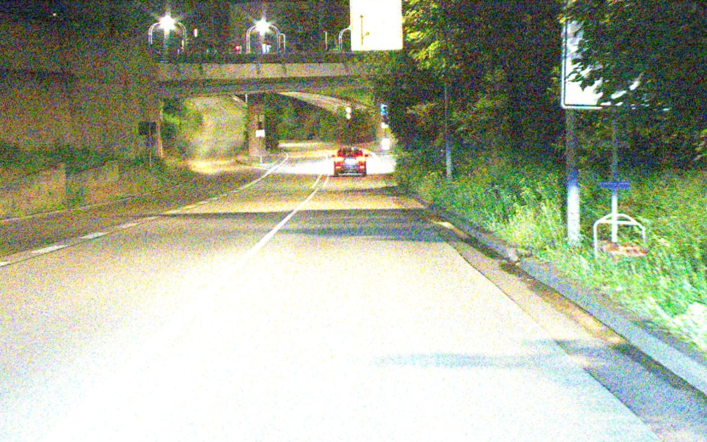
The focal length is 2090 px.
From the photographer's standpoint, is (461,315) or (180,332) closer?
(180,332)

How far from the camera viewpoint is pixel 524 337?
17.6 metres

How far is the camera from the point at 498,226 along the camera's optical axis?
38.8 metres

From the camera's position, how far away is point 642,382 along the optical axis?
14125 millimetres

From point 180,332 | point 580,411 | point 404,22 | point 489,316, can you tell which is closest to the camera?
point 580,411

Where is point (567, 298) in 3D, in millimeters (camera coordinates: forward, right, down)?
(22140, 2268, 811)

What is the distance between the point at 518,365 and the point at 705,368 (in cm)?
199

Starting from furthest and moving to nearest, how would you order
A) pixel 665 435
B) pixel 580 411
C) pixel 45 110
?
1. pixel 45 110
2. pixel 580 411
3. pixel 665 435

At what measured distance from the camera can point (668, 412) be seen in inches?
493

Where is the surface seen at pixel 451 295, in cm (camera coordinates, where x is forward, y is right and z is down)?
(2304, 108, 81)

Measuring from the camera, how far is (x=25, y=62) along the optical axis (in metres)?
74.7

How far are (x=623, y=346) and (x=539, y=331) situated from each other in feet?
5.33

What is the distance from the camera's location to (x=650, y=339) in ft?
53.3

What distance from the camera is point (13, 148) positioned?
214ft

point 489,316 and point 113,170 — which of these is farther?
point 113,170

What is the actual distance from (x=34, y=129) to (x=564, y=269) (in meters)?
52.5

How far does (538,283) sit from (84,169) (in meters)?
47.4

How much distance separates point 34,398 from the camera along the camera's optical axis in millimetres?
13180

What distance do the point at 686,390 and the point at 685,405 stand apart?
107 centimetres

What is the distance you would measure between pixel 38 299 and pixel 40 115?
55.0m

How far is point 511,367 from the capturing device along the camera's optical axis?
50.1ft

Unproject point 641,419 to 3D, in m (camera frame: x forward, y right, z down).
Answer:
(12.20, 1.68, 1.15)
